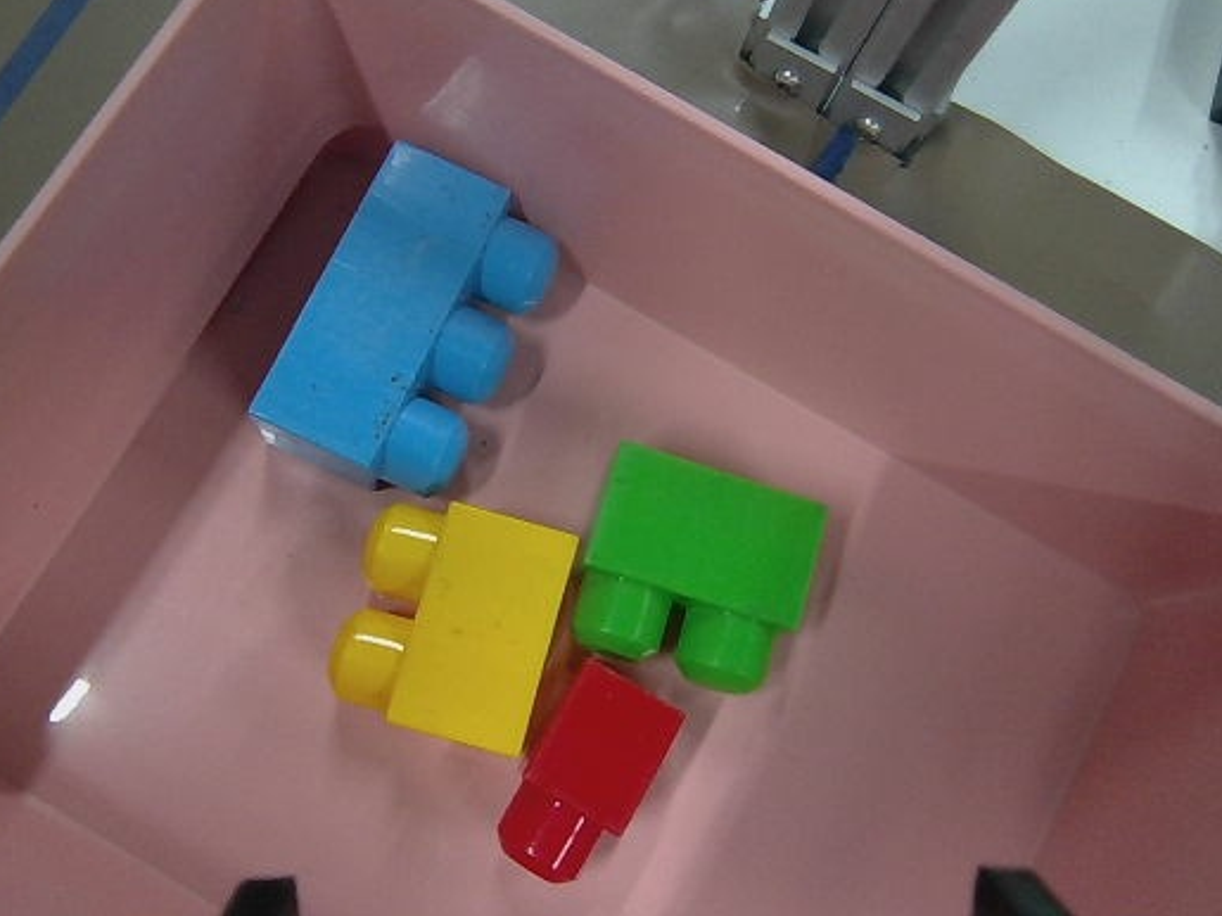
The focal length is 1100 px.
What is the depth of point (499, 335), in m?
0.325
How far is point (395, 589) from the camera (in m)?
0.313
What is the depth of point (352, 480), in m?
0.332
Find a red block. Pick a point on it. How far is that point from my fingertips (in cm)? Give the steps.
Where the fingertips would meet: pixel (629, 898), depth ≈ 16.0 cm
Red block: pixel (587, 774), depth ≈ 29.8 cm
Ahead = object depth − fingertip depth = 29.8 − 16.0 = 13.8 cm
Right of the fingertips ≈ -0.1 cm
Down from the fingertips ≈ 1.6 cm
Distance = √(ahead² + right² + down²) = √(13.8² + (-0.1)² + 1.6²) = 13.9 cm
